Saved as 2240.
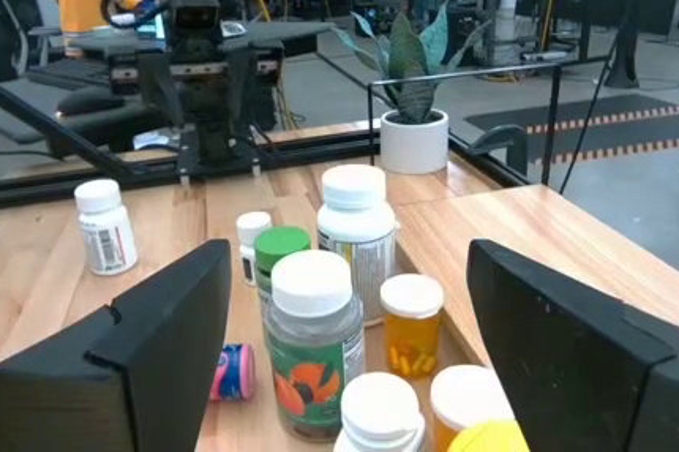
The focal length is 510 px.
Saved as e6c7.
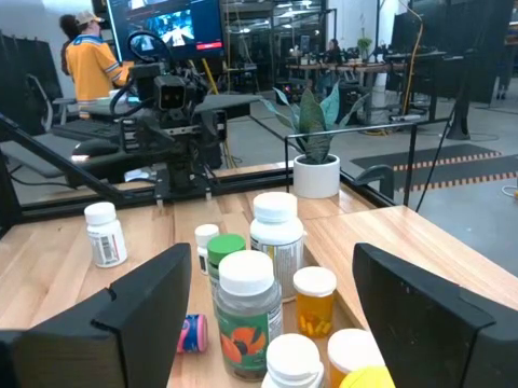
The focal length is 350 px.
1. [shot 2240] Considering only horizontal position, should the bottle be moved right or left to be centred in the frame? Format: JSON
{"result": "right"}
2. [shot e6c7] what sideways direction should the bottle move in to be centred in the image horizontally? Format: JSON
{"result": "right"}
